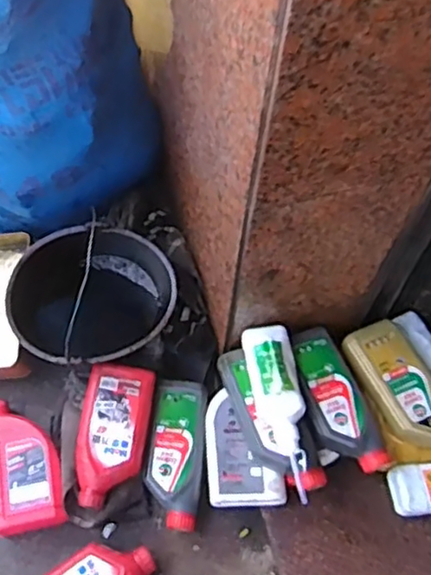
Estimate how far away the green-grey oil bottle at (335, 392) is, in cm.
106.6
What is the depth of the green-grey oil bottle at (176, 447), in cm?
111.2
